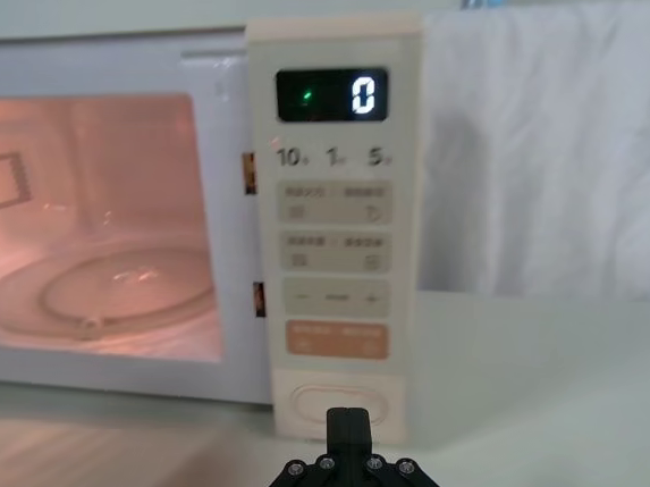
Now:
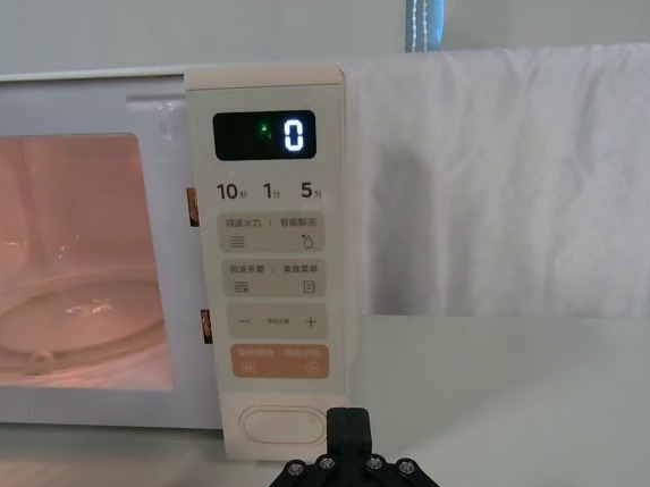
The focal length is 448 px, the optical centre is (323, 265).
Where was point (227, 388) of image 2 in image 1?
[279, 365]
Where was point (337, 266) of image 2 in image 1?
[403, 240]
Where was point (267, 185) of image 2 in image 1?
[331, 151]
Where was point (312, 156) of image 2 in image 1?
[383, 119]
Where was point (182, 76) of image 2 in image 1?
[242, 29]
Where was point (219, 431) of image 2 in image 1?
[269, 407]
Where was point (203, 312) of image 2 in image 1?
[256, 285]
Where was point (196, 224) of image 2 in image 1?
[252, 192]
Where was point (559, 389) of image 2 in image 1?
[625, 379]
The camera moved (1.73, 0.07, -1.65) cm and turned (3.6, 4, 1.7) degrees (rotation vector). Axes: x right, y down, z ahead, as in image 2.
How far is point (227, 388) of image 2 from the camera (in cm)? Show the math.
Same point in image 1: (279, 365)
Lens distortion: small
With the camera's turn undone = (279, 365) rotated by (-3.6, -4, -1.7) degrees = (250, 398)
Parallax in x = 250 - 227 = 23 px
Pixels from centre = 250 - 323 = -73 px
Depth = (focal length * move right - pixels from centre * move ahead) / parallax = (448 * 1.73 - (-73) * (-1.65)) / 23 = (775.04 - 120.45) / 23 = 654.59 / 23 = 28.5 cm
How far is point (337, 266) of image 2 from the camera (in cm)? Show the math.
Same point in image 1: (403, 240)
Lens distortion: small
With the camera's turn undone = (403, 240) rotated by (-3.6, -4, -1.7) degrees = (371, 266)
Parallax in x = 371 - 337 = 34 px
Pixels from centre = 371 - 323 = 48 px
Depth = (focal length * move right - pixels from centre * move ahead) / parallax = (448 * 1.73 - 48 * (-1.65)) / 34 = (775.04 - (-79.2)) / 34 = 854.24 / 34 = 25.1 cm
